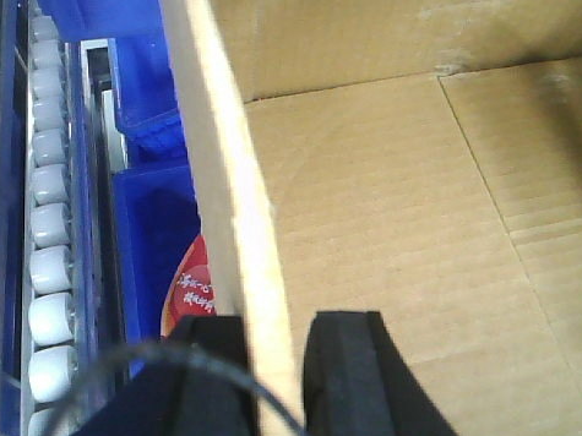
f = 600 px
### i need the depth for the surface at (71,168)
Report lengths in cm.
The depth of the surface at (71,168) is 49.8 centimeters.

### which one closer to camera, the surface at (578,150) or the surface at (466,388)?
Looking at the surface at (578,150) and the surface at (466,388), the camera sits closer to the surface at (466,388).

### Quick one: depth of the surface at (185,93)? Report lengths in cm.
The z-distance from the camera to the surface at (185,93) is 14.6 centimeters.

### How far away from the viewer does the surface at (354,255) sit? Report lengths in cm.
From the viewpoint of this photo, the surface at (354,255) is 31.3 centimeters away.

### Checking: how far is the surface at (511,359) from my camera right now? Report lengths in cm.
The photo places the surface at (511,359) at a depth of 30.0 centimeters.

### Measure how far the surface at (511,359) and the surface at (71,168) are from each other. Report lengths in cm.
The distance separating the surface at (511,359) and the surface at (71,168) is roughly 36.6 centimeters.

### Is the surface at (215,91) less than 7 centimeters away from where the picture was taken? Reply YES or NO.
NO

